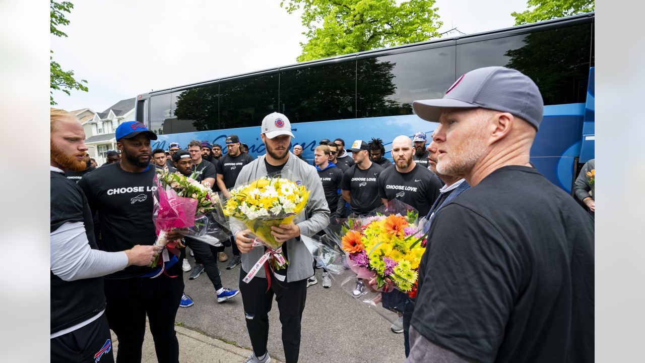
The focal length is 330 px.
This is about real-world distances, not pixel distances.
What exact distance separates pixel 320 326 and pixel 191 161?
391 cm

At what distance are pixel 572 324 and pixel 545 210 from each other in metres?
0.36

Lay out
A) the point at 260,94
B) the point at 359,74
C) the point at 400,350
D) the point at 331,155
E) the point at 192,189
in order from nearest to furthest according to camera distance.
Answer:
the point at 192,189 < the point at 400,350 < the point at 331,155 < the point at 359,74 < the point at 260,94

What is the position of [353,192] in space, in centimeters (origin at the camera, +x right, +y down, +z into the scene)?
(58, 20, 610)

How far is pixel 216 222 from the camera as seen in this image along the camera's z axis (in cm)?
323

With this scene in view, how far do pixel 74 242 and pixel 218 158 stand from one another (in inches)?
350

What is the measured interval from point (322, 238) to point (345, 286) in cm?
45

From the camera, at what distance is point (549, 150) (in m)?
6.98

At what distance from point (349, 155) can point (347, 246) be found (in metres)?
6.60

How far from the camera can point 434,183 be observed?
179 inches

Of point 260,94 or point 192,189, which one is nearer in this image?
point 192,189

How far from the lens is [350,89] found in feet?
29.8

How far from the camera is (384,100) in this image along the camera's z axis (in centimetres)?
866

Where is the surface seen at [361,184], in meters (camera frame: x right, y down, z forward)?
(0.71, 0.05, 5.96)

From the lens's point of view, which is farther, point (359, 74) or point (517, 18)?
point (517, 18)

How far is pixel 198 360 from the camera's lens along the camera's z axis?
348cm

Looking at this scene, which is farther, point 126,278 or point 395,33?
point 395,33

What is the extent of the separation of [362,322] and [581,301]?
11.7 feet

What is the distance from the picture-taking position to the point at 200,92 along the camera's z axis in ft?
39.2

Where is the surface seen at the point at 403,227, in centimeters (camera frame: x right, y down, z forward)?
(51, 29, 207)

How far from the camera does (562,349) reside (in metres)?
0.97

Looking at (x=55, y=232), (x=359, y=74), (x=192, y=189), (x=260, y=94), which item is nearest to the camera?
(x=55, y=232)

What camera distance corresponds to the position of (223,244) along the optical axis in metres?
7.46
